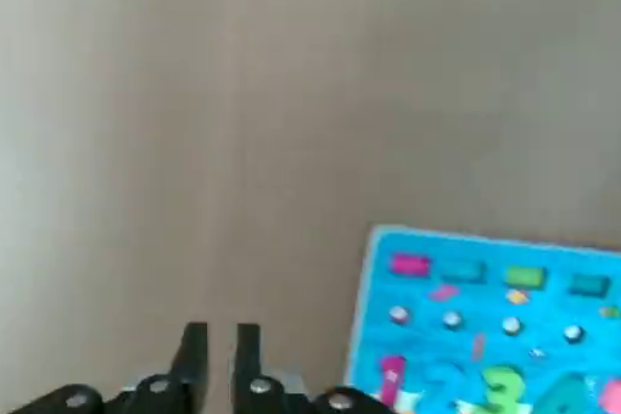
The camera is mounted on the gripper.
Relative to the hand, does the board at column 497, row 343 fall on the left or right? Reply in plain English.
Confirmed: right.

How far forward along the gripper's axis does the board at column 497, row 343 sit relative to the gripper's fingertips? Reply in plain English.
About 13.0 cm.

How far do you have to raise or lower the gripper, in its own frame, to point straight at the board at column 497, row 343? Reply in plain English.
You'd move 5.8 cm down.

